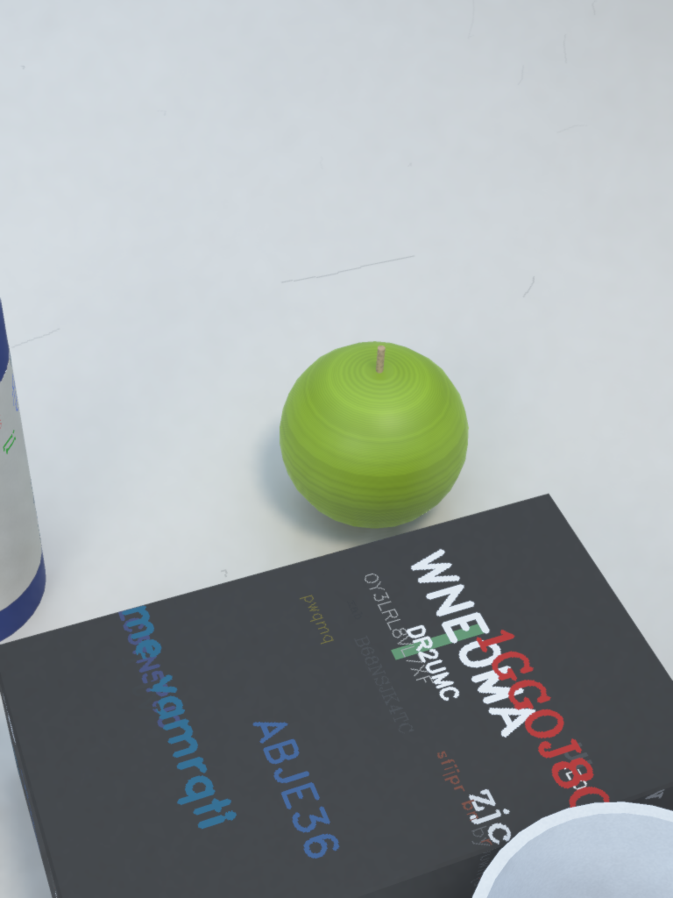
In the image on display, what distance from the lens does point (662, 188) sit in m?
0.659

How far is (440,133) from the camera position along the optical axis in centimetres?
68.4

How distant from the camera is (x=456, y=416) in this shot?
47.8 centimetres

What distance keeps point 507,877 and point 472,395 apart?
253 mm

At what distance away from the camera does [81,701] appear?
0.375 metres

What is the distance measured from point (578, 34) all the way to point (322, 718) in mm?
499

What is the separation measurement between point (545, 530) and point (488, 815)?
3.90 inches

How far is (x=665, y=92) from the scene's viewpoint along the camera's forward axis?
0.719 meters

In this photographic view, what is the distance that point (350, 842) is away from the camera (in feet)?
1.148

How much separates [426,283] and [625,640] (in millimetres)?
245

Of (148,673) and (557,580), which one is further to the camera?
(557,580)

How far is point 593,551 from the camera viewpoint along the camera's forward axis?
0.503 meters

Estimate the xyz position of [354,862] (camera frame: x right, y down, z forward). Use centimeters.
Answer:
(0.4, 10.1, 34.6)

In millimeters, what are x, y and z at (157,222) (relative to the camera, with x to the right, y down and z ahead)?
(-79, -100, 625)

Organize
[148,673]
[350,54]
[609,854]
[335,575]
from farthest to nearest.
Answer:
[350,54]
[335,575]
[148,673]
[609,854]

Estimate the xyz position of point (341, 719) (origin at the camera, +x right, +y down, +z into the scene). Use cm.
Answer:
(0.1, 7.2, 37.5)

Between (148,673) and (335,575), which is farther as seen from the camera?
(335,575)

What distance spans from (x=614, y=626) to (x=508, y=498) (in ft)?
0.406

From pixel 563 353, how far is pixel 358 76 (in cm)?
22.1

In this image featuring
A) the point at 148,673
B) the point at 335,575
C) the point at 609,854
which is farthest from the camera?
the point at 335,575

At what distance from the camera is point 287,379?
21.97 inches

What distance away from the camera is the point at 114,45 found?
72.7 centimetres
